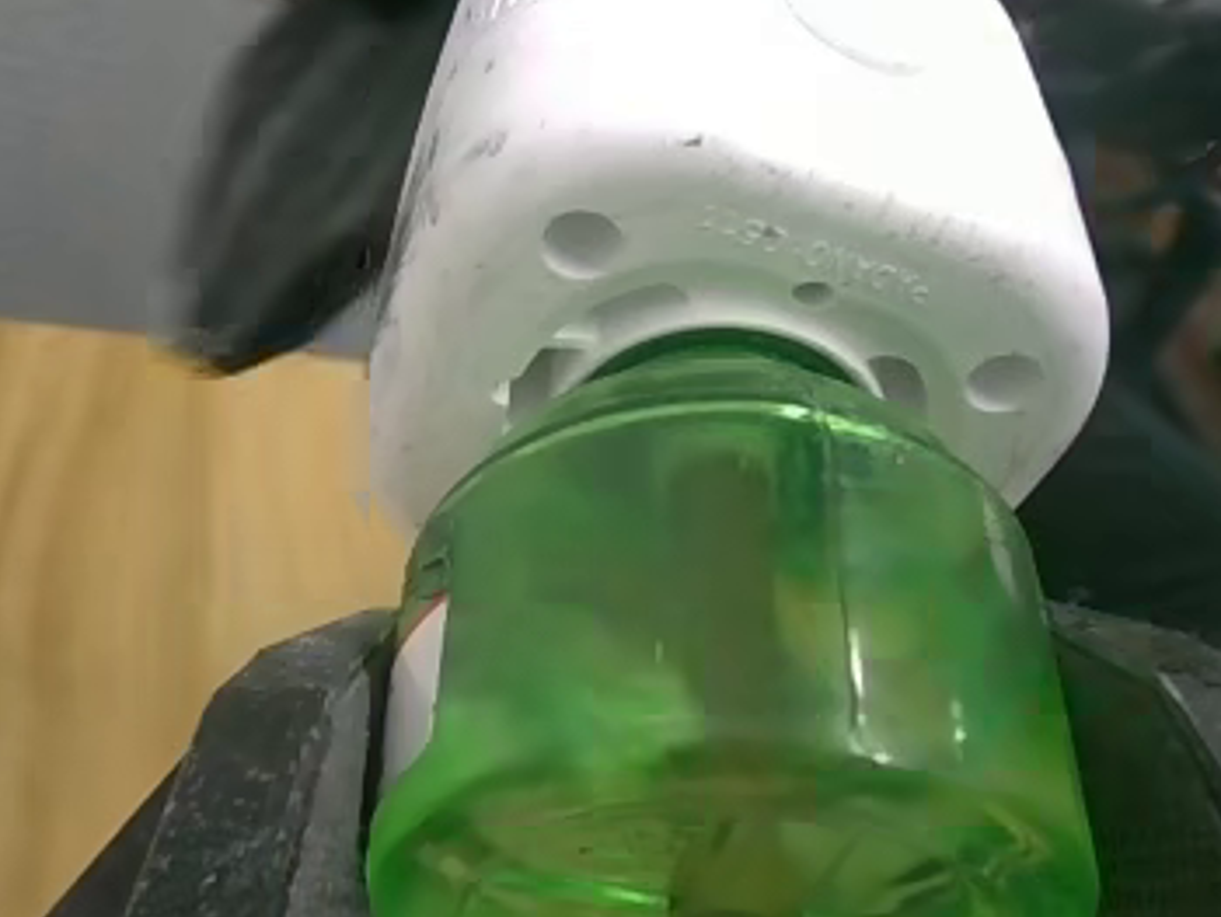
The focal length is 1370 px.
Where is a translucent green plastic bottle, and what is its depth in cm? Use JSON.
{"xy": [737, 800], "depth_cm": 7.0}
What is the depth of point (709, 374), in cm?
8.3
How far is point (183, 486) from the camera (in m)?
0.516
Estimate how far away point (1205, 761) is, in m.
0.070
